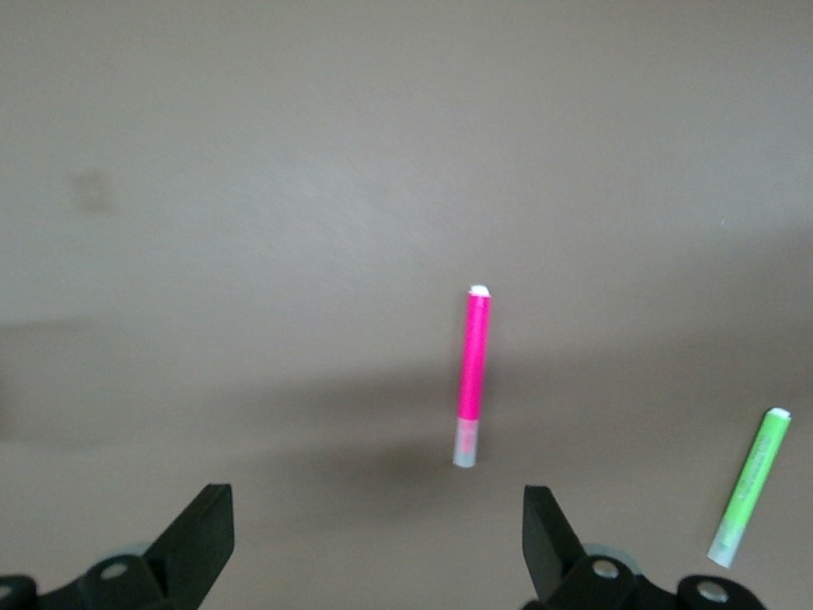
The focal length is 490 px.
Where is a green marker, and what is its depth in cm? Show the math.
Pixel: (751, 487)
Endpoints: (716, 564), (781, 408)
Size in the image = sqrt((781 - 716)**2 + (564 - 408)**2) = 169 px
Real size ~ 13.4 cm
Depth = focal length * real size / size in the image = 490 * 13.4 / 169 = 38.9 cm
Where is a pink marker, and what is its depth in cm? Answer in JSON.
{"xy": [473, 376], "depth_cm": 35.5}
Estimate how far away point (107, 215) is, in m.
0.335
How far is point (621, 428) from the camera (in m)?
0.378
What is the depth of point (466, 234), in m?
0.359
